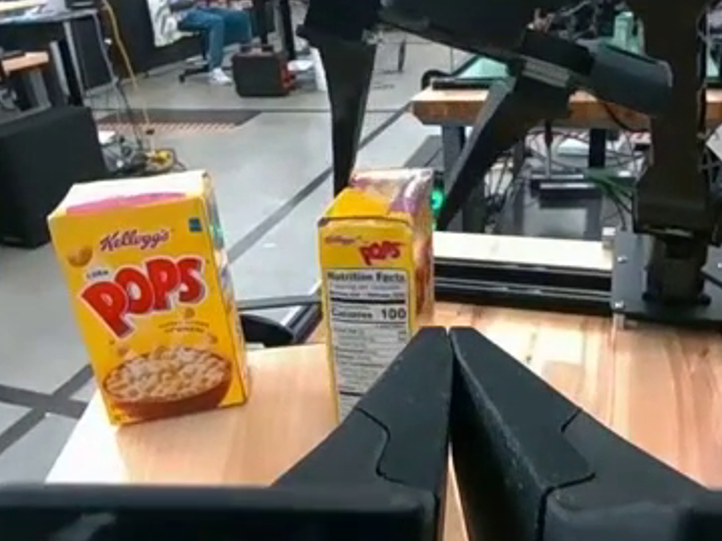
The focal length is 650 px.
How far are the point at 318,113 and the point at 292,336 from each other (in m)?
4.782

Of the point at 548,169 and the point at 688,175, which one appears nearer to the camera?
the point at 688,175

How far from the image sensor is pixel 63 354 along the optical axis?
2.392 metres

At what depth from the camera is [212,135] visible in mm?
4946

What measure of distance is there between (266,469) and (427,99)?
1543 millimetres

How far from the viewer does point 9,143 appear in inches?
122.40

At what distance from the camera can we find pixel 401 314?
0.288m

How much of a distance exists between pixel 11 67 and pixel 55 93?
1.332 ft

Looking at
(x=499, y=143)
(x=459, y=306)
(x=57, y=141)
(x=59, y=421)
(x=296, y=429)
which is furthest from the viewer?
(x=57, y=141)

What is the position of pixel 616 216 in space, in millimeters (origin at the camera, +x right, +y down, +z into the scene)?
(998, -212, 2484)

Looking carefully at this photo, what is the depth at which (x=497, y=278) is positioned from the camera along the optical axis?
0.752 m

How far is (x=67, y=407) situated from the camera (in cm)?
211.2

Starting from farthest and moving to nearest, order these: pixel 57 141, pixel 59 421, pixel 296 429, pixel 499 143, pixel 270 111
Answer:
pixel 270 111 → pixel 57 141 → pixel 59 421 → pixel 296 429 → pixel 499 143

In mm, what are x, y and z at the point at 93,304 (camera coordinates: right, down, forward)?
(-132, 17, 330)

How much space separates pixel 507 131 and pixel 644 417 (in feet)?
1.197

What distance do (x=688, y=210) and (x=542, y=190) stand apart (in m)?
2.126

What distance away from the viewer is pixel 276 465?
322mm

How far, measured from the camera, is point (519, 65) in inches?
10.15

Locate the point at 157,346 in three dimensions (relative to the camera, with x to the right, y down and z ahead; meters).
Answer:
(-0.104, 0.039, 0.344)

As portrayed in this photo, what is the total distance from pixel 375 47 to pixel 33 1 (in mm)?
4607

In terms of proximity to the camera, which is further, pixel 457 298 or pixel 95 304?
pixel 457 298

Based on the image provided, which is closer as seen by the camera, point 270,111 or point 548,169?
point 548,169

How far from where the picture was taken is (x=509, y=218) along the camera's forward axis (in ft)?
8.287
